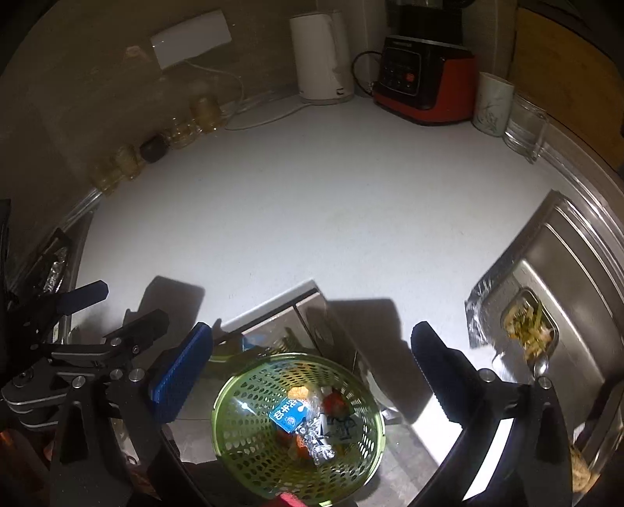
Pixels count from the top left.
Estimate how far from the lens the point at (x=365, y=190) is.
approximately 30.8 cm

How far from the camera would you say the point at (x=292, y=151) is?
approximately 39.3 cm

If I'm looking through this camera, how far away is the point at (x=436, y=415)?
approximately 14.8 cm

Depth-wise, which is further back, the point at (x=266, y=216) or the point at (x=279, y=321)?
the point at (x=266, y=216)

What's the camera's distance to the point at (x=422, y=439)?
approximately 13.8 cm

